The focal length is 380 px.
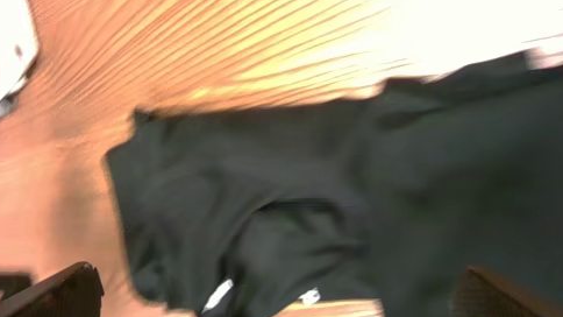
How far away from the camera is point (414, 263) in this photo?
0.224m

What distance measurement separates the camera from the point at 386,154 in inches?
8.85

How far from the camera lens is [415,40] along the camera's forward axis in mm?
229

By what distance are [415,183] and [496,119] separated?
0.055 metres

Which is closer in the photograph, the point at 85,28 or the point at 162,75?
the point at 162,75

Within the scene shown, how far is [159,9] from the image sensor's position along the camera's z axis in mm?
327

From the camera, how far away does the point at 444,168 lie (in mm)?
215

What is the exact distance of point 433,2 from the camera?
219 mm

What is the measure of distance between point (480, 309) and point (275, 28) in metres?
0.234

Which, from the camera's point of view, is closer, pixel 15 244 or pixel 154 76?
pixel 154 76

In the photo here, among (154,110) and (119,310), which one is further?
(119,310)

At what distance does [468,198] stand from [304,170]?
0.097 metres

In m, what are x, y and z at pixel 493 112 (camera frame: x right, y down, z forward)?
(0.114, -0.025, 0.203)

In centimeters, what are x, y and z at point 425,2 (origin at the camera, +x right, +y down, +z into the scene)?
(8.5, -9.2, 22.2)

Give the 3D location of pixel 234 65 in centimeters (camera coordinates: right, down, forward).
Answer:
(-3.8, -7.4, 29.8)

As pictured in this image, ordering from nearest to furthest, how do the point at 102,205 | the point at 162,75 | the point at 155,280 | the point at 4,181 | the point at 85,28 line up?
1. the point at 155,280
2. the point at 162,75
3. the point at 85,28
4. the point at 102,205
5. the point at 4,181

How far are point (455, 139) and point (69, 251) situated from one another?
0.474m

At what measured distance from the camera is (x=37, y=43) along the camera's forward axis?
0.431m

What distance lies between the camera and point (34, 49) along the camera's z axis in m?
0.429

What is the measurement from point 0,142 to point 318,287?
50.3 centimetres

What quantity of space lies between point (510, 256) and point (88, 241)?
1.426ft

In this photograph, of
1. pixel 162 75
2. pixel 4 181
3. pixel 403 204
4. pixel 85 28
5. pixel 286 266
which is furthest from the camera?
pixel 4 181

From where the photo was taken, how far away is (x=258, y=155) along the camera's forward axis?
0.258 m
